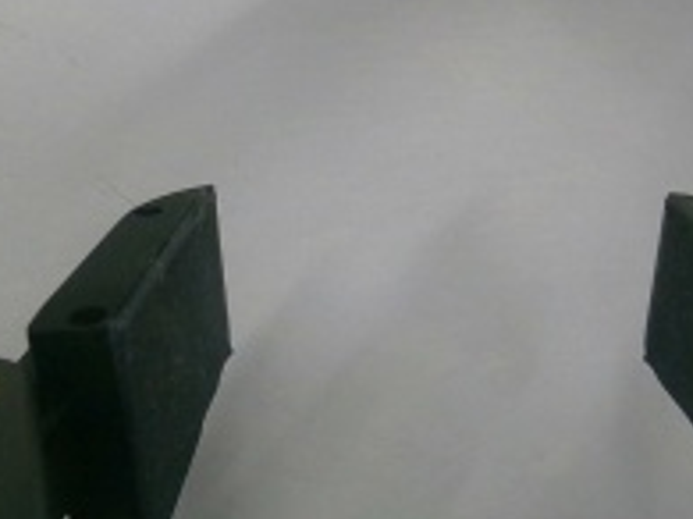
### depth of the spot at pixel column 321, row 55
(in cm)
about 16.2 cm

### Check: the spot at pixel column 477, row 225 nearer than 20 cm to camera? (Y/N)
Y

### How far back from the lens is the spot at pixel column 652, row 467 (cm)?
about 12.4 cm

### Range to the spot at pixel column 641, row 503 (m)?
about 0.121 m

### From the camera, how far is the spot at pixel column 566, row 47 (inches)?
about 6.7 in

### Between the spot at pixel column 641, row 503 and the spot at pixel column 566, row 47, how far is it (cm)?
about 10.0 cm

